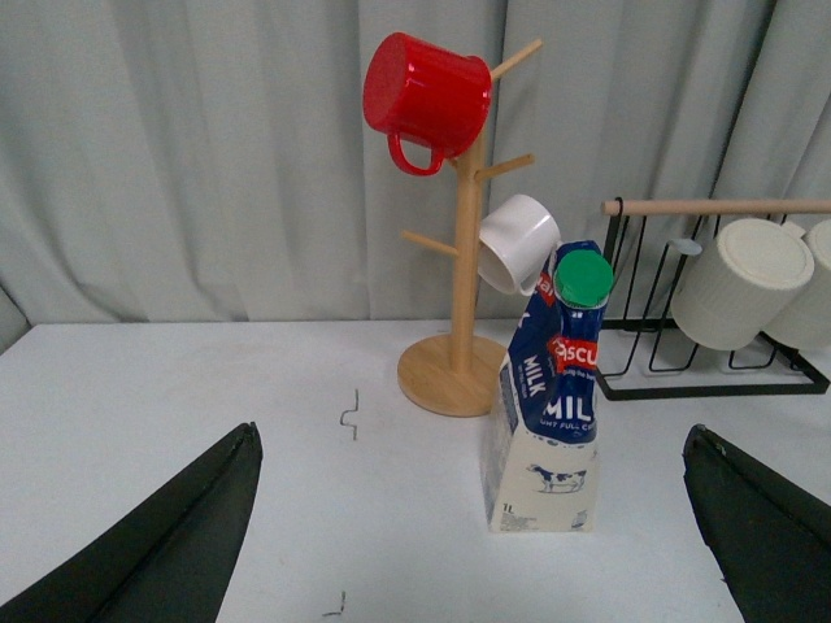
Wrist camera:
gripper-frame in-plane end effector move to the cup at column 425, row 91	Left 0 cm; up 3 cm.
left/right shift for the green cap	Right 8 cm.
fingers to the cup at column 425, row 91 forward along the gripper's axis	28 cm.
fingertip advance needed to reach the green cap	17 cm.
